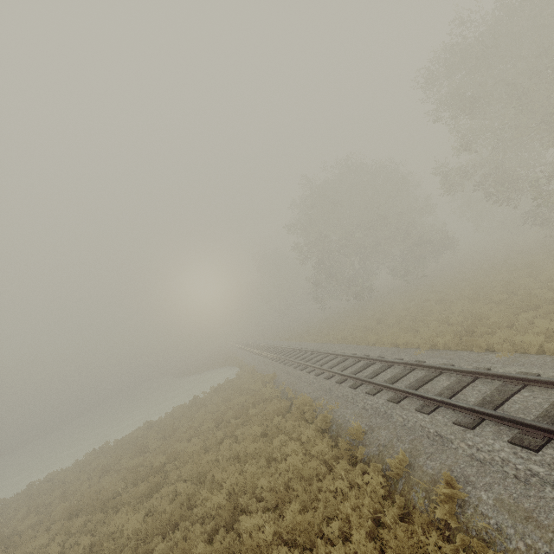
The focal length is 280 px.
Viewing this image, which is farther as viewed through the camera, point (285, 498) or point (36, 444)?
point (36, 444)

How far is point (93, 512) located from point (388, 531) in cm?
1190

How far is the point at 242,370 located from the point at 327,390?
16.1m

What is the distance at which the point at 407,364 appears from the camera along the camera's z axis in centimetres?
1041

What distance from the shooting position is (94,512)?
10656mm

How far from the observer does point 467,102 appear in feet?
59.0

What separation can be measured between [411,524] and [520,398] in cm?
367

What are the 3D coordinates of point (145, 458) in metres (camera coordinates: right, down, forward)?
(-6.49, 8.97, 13.70)

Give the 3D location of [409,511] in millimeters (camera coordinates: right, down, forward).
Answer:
(2591, 4596, 5438)

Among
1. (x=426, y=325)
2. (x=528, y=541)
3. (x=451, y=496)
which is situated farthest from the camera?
(x=426, y=325)

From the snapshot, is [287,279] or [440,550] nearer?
[440,550]

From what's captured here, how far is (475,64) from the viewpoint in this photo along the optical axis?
55.3 feet

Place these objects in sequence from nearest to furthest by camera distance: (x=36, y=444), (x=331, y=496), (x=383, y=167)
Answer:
(x=331, y=496) < (x=383, y=167) < (x=36, y=444)

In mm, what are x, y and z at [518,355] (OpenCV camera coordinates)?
(7336, 2375, 8398)

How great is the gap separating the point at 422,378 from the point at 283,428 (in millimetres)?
5320

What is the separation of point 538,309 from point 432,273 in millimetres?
23304

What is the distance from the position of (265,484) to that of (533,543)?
5981 mm

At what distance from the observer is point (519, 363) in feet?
25.8

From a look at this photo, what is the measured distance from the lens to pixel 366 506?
226 inches

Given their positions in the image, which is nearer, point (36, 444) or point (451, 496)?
point (451, 496)
